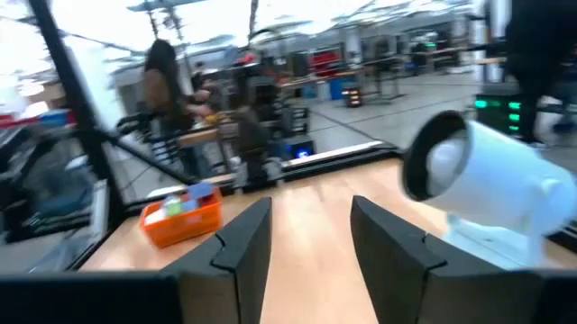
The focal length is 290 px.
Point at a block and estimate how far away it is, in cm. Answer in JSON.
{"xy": [201, 189], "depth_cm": 60.0}
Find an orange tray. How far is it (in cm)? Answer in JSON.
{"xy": [191, 224], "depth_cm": 53.2}
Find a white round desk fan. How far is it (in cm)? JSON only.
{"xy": [475, 174], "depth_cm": 28.0}
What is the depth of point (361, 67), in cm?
557.7
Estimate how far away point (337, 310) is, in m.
0.326
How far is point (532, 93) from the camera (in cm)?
265.9
